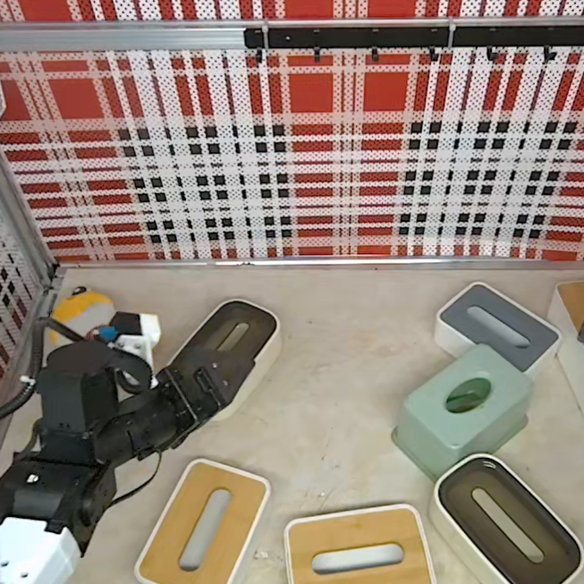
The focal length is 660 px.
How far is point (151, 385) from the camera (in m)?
0.67
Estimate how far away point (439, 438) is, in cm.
89.5
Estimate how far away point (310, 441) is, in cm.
100.5
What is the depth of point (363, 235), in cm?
126.8
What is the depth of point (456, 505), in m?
0.86
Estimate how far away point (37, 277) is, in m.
1.25
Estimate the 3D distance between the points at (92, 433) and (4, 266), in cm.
71.7
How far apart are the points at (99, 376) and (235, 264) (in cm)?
73.0
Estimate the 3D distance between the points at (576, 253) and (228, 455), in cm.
76.2
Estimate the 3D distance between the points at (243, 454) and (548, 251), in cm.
70.3
